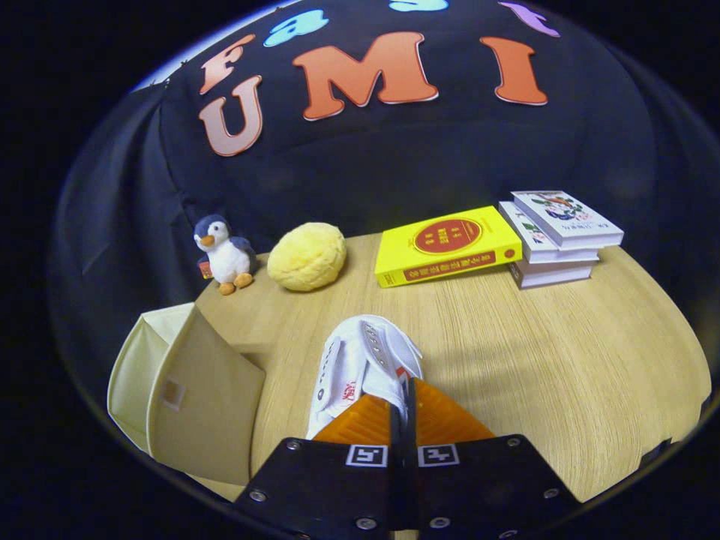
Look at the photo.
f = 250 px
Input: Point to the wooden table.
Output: (552, 360)
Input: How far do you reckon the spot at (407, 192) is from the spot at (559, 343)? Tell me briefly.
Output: The spot at (559, 343) lies at a distance from the spot at (407, 192) of about 54 centimeters.
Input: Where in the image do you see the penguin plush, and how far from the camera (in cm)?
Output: (223, 255), 57 centimeters
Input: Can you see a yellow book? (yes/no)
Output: yes
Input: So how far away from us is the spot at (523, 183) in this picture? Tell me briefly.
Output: The depth of the spot at (523, 183) is 50 centimeters.
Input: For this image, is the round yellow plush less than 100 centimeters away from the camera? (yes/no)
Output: yes
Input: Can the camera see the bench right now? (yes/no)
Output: no
